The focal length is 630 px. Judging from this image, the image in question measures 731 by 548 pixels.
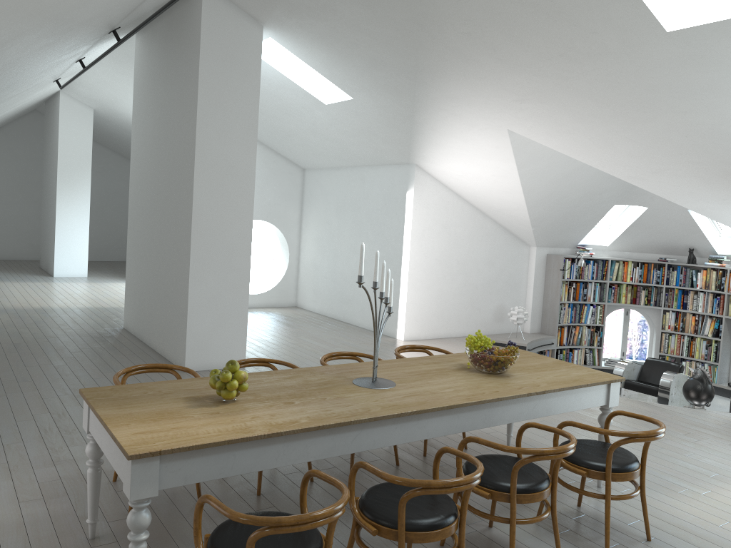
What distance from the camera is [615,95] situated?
5546mm

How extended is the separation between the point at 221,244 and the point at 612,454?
15.4ft

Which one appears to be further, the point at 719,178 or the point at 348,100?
the point at 348,100

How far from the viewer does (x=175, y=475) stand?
8.77 ft

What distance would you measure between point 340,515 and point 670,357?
992cm

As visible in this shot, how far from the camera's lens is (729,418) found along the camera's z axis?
21.0 ft

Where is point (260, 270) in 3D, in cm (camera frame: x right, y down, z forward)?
(-316, 45, 1897)

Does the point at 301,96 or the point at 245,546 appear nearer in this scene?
the point at 245,546

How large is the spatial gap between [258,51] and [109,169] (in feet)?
43.1

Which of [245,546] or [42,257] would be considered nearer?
[245,546]

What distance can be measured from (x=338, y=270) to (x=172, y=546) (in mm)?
7703

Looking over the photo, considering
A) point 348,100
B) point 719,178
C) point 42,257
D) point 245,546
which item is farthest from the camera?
point 42,257

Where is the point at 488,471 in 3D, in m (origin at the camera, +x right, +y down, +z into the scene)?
(0.66, 1.15, 3.37)

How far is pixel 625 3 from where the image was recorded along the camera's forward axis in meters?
4.44

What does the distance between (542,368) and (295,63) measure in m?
5.35

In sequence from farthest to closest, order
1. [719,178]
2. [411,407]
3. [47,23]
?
1. [719,178]
2. [47,23]
3. [411,407]

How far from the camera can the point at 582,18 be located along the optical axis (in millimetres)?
4771

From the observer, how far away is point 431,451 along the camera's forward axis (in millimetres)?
4964

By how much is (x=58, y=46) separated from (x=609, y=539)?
5.74m

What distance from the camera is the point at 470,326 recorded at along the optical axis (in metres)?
10.1

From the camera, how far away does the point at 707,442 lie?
5.60m

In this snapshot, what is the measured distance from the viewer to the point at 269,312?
11.2 m

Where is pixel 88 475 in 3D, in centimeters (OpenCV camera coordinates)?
(-145, 116, 332)
